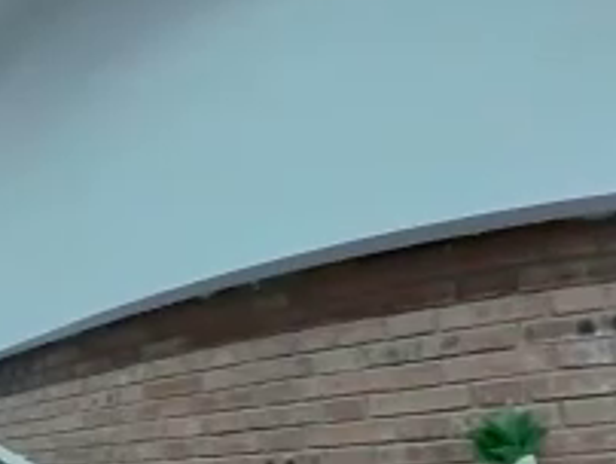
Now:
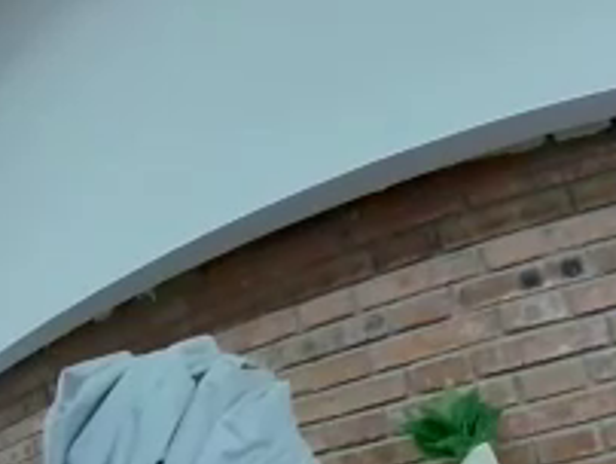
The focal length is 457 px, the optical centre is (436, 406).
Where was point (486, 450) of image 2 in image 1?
[530, 461]
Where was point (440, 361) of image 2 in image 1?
[501, 382]
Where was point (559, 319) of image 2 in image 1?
[603, 363]
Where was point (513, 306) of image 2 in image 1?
[568, 347]
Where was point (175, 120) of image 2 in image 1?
[303, 141]
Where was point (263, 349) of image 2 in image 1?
[351, 348]
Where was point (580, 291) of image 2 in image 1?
out of view
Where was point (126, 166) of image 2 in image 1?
[253, 172]
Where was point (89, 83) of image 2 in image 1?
[221, 87]
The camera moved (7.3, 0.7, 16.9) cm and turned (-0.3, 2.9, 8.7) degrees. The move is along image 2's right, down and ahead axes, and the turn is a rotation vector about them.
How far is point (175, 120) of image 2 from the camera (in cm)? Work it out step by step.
In image 1: (303, 141)
Lens distortion: too large to triangulate
Estimated depth ≈ 72.7 cm
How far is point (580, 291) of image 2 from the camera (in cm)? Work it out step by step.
In image 1: out of view, so can't triangulate
Estimated depth ≈ 74.7 cm
